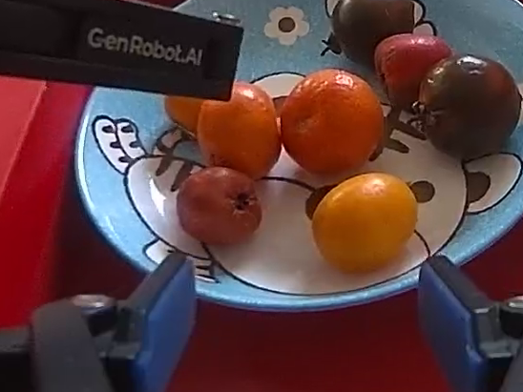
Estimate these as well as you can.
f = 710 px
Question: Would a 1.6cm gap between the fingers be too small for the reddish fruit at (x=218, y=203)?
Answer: Yep

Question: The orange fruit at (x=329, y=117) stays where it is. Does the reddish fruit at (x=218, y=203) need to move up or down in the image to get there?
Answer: Up

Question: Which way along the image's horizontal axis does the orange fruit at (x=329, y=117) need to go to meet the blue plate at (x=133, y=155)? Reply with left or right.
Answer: Left

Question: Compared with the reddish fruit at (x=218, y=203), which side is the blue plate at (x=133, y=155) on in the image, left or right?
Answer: Left

